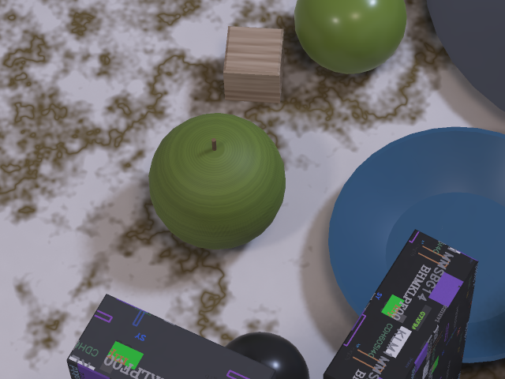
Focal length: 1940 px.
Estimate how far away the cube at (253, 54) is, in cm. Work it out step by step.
Real span ≈ 4.7 cm
Edge pixels: (251, 101), (255, 28)
Span in pixels = √((255 - 251)² + (101 - 28)²) = 73 px
Distance = focal length · real span / span in pixels = 1940 · 4.7 / 73 = 124.9 cm
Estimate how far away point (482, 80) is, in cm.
121.1
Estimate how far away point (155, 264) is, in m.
1.17
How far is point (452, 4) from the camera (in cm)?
124.3
